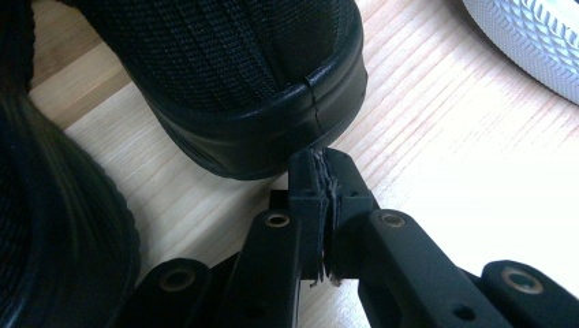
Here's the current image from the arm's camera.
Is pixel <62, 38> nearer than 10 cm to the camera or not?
No
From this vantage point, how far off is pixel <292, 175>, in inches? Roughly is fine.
About 3 in
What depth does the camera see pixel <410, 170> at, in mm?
About 133 mm
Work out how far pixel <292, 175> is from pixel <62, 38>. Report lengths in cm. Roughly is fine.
About 16 cm
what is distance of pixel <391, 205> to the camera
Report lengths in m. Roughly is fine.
About 0.13 m
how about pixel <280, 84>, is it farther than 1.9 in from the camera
Yes
